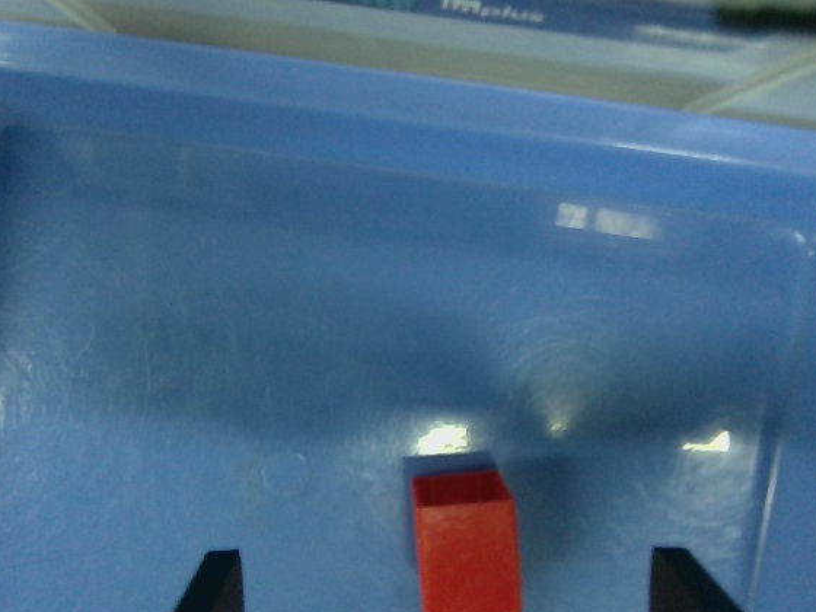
Fingertips to the red block located at 467,512: how far? No need to be exact. -> 2 inches
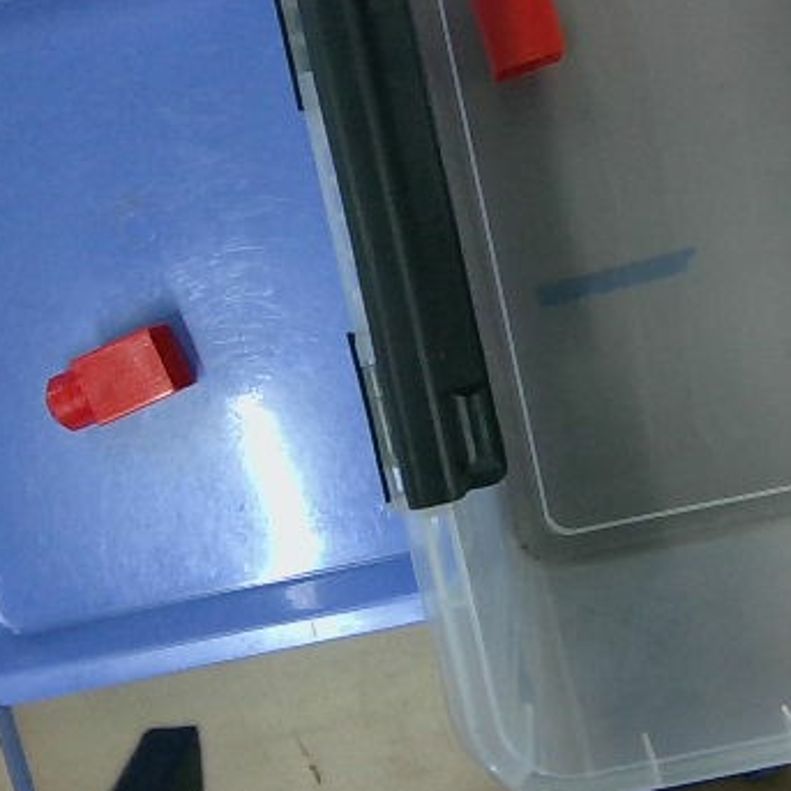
Fingertips to the red block located at 141,367: how far? No need to be exact. -> 14 inches
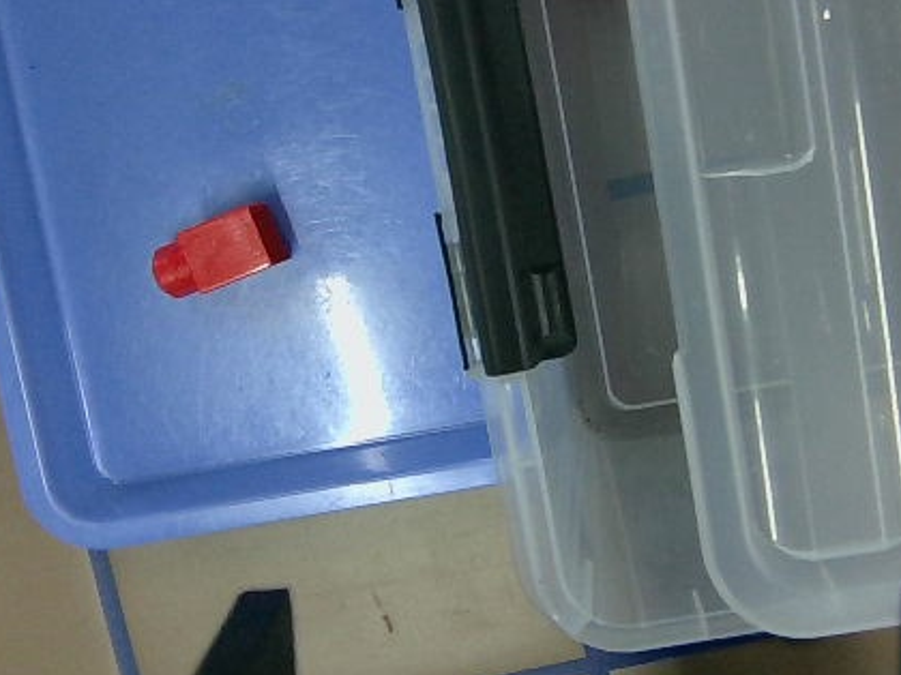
Fingertips to the red block located at 237,245: how far? No need to be exact. -> 14 inches
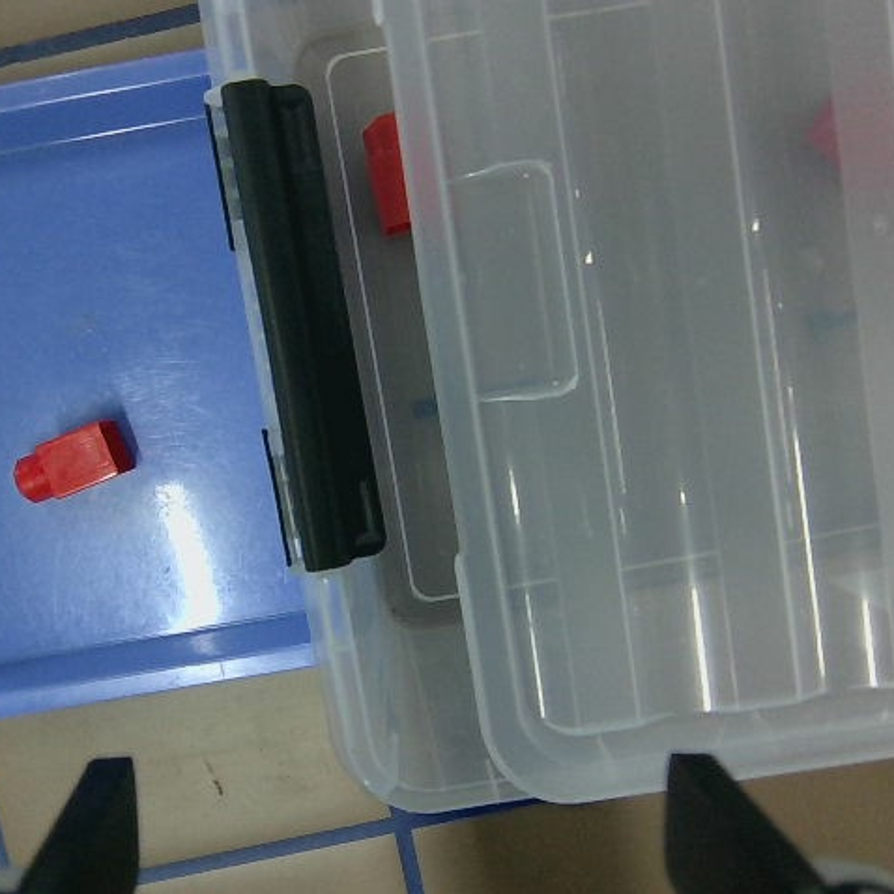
Fingertips to the red block located at 92,453: how far? No need to be exact. -> 14 inches
